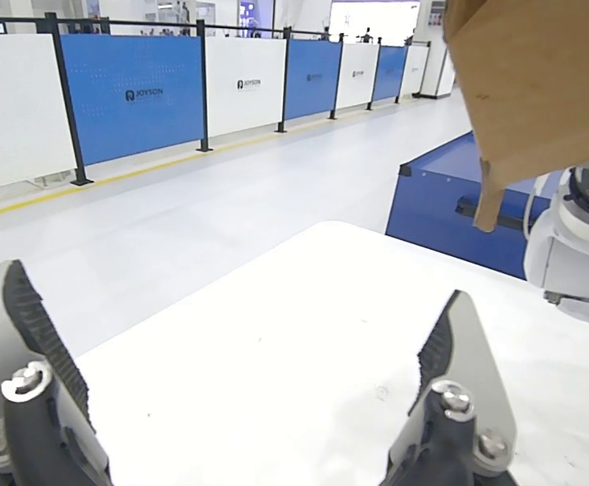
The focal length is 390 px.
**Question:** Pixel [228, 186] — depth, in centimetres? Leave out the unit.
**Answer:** 303.3

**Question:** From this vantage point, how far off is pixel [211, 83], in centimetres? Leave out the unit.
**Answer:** 365.1

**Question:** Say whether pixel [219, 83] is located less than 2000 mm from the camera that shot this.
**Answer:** no

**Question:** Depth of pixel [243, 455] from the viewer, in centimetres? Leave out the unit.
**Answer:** 35.4

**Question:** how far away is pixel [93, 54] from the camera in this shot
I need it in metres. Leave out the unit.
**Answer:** 2.710

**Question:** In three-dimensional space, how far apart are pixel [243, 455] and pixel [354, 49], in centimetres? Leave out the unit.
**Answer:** 560.4

